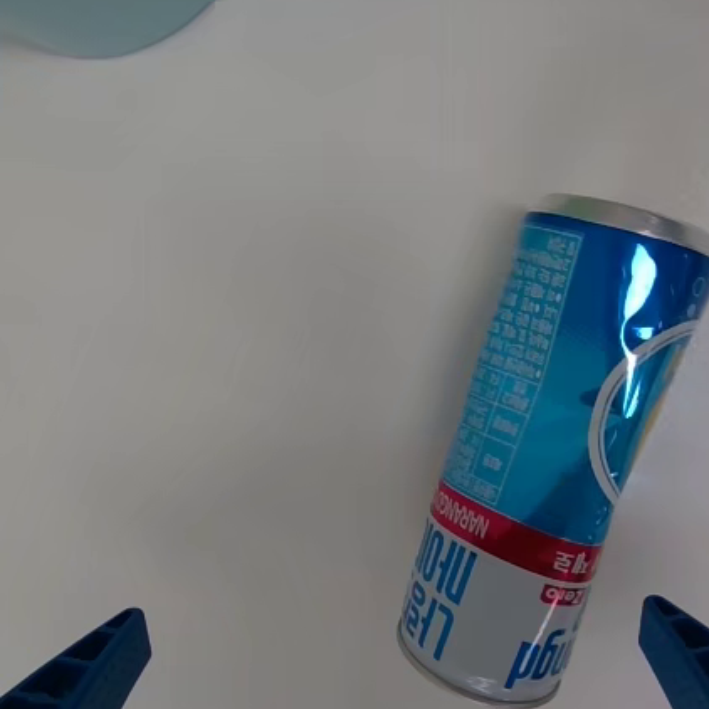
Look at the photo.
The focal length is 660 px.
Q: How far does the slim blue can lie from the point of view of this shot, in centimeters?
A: 16.3
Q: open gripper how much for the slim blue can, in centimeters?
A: 4.5
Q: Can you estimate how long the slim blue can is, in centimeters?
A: 13.0
